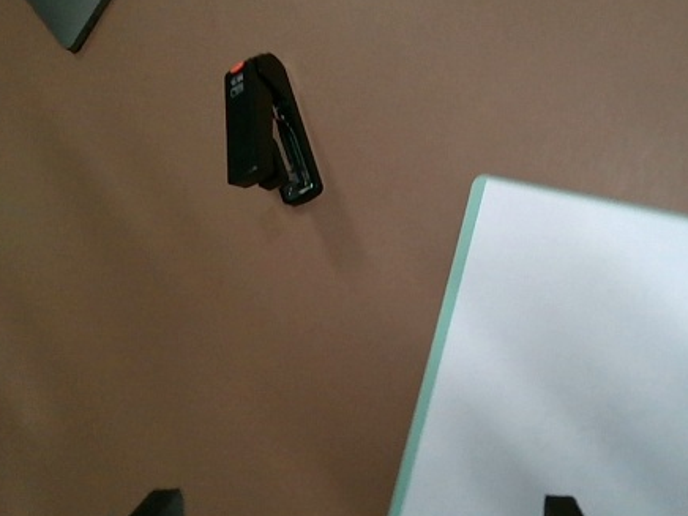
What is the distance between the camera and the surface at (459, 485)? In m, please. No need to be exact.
Approximately 0.48 m.
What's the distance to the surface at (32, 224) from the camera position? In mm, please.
Approximately 745 mm.
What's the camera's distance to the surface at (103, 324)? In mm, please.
Approximately 683 mm.
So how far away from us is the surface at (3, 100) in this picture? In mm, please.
Approximately 778 mm.
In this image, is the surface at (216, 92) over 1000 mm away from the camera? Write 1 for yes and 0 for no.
0
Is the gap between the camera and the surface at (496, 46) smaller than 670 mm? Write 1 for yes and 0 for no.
1
